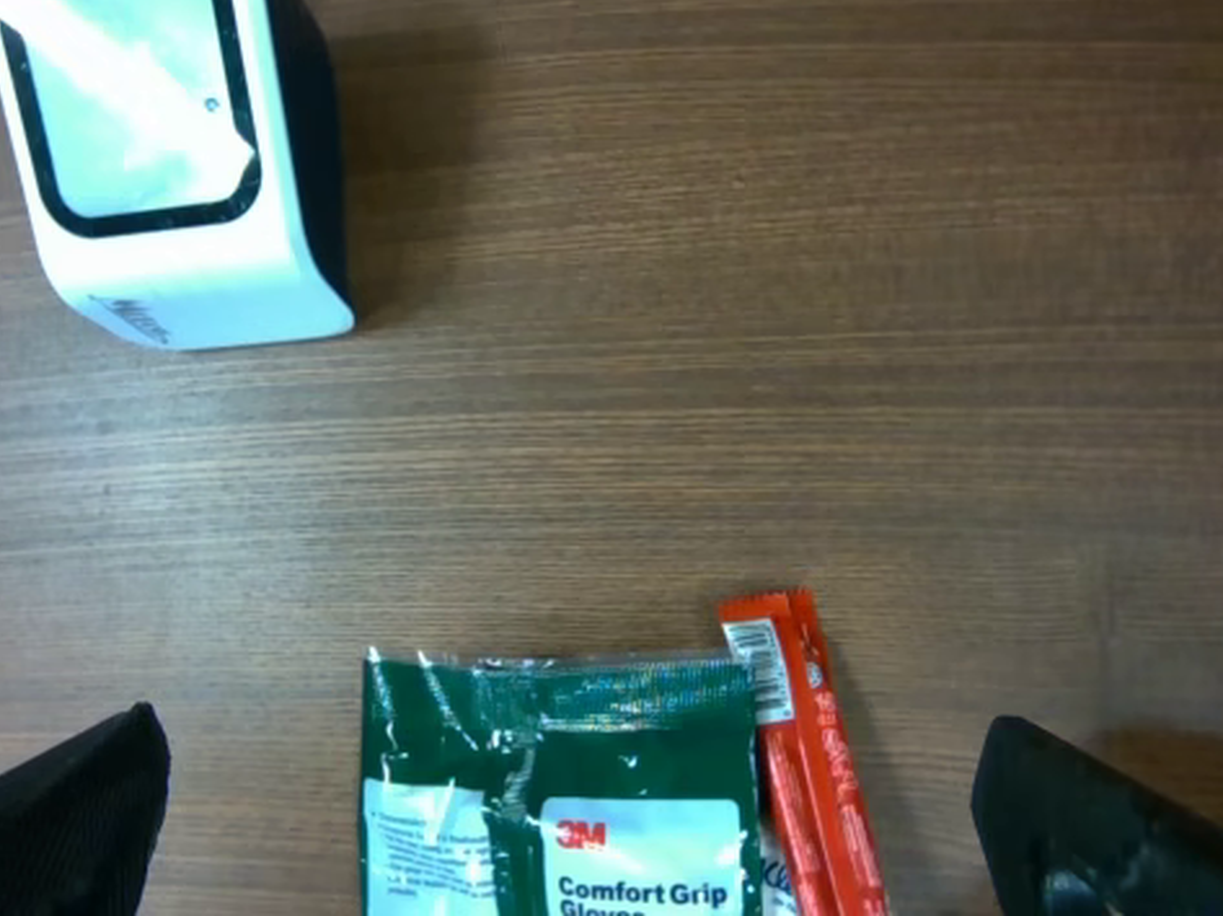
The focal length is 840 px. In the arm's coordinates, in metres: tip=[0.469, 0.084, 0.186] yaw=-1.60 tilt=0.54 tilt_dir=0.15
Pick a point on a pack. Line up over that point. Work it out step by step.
Pack: pixel (559, 772)
Spot straight below the gripper: (635, 606)
Error right in the image ≈ -0.023 m
Error up in the image ≈ -0.050 m
Image right, in the arm's axes = (cos(yaw), sin(yaw)) = (cos(-1.60), sin(-1.60)) = (-0.029, -1.000)
Image up, in the arm's axes = (-sin(yaw), cos(yaw)) = (1.000, -0.029)
Move = error right × image right + error up × image up = -0.023 × (-0.029, -1.000) + (-0.050) × (1.000, -0.029) = (-0.049, 0.024) m
Target = tip + move = (0.469, 0.084) + (-0.049, 0.024) = (0.420, 0.108) m
Distance to move = √((-0.049)² + 0.024²) = 0.055 m
Already lined up (within 0.02 m)? 0.055 ≥ 0.02, so no
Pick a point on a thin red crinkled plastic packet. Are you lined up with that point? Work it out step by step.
Thin red crinkled plastic packet: pixel (771, 622)
Spot straight below the gripper: (635, 606)
Error right in the image ≈ 0.044 m
Error up in the image ≈ -0.004 m
Image right, in the arm's axes = (cos(yaw), sin(yaw)) = (cos(-1.60), sin(-1.60)) = (-0.029, -1.000)
Image up, in the arm's axes = (-sin(yaw), cos(yaw)) = (1.000, -0.029)
Move = error right × image right + error up × image up = 0.044 × (-0.029, -1.000) + (-0.004) × (1.000, -0.029) = (-0.005, -0.044) m
Target = tip + move = (0.469, 0.084) + (-0.005, -0.044) = (0.464, 0.040) m
Distance to move = √((-0.005)² + (-0.044)²) = 0.044 m
Lined up (within 0.02 m)? 0.044 ≥ 0.02, so no
